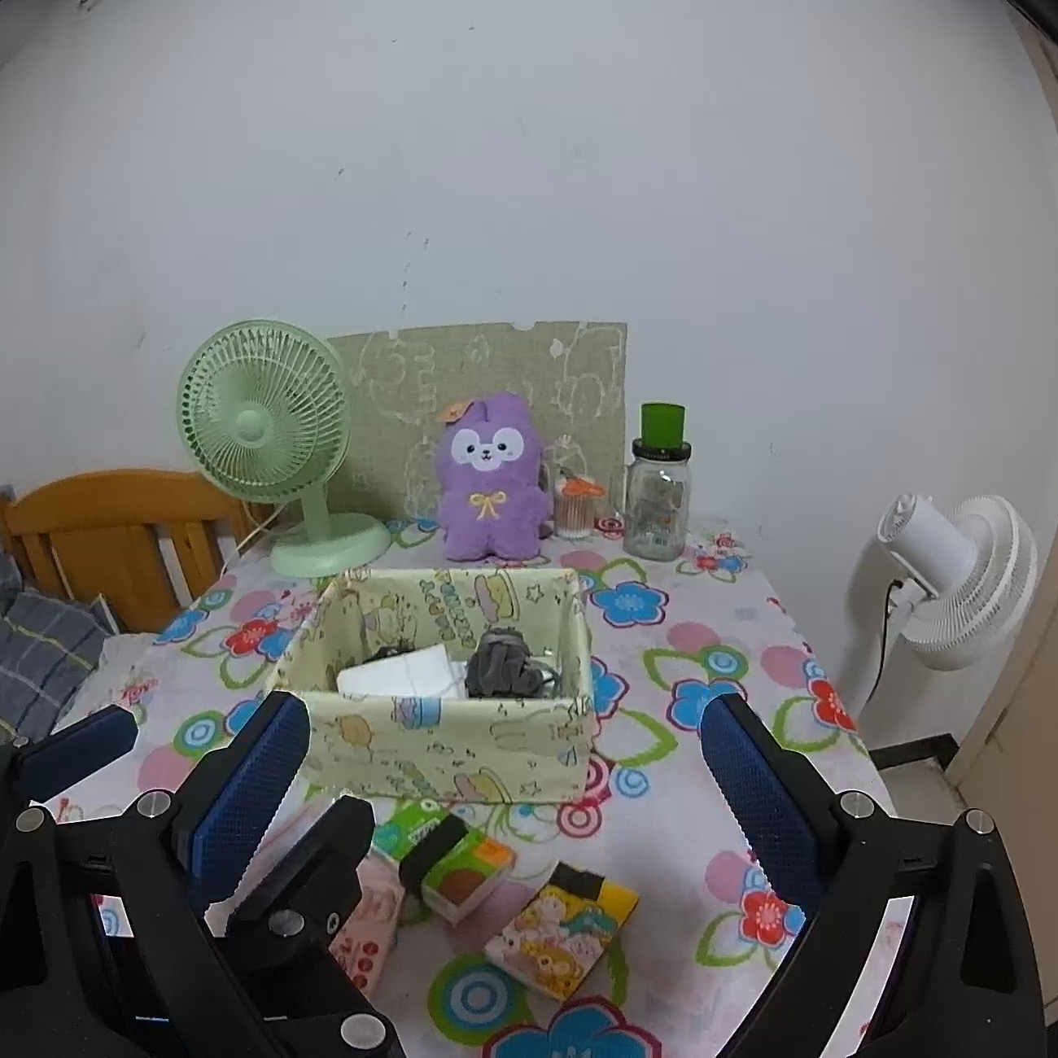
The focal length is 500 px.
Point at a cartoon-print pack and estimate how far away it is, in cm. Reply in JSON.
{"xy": [561, 929], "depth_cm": 20.3}
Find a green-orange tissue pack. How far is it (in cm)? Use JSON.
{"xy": [456, 863], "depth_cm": 23.7}
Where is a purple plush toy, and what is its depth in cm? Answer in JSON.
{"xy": [492, 481], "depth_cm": 59.8}
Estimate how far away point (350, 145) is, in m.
0.50
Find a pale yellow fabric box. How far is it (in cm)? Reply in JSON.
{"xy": [443, 741], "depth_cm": 27.3}
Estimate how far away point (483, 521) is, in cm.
59.8
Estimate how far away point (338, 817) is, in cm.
10.3
